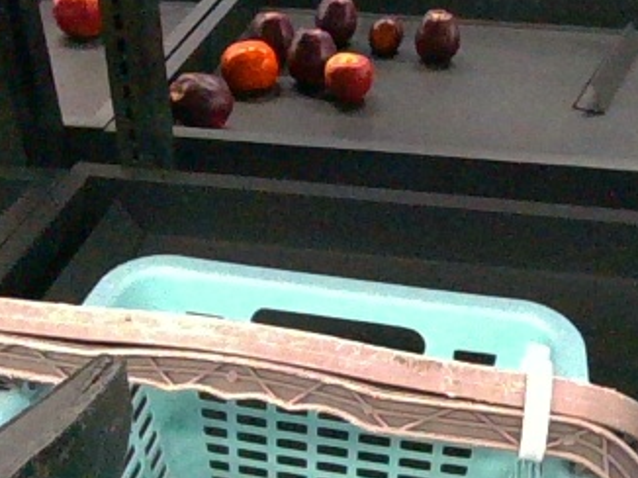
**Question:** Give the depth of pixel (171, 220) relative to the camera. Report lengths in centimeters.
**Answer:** 83.4 cm

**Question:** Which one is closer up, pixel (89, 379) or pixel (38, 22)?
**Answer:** pixel (89, 379)

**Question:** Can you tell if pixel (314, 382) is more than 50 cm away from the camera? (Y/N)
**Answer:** N

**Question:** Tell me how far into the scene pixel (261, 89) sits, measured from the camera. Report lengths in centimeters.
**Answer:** 119.3 cm

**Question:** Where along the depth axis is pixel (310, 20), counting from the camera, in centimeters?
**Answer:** 147.7 cm

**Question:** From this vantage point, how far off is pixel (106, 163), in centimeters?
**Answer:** 92.7 cm

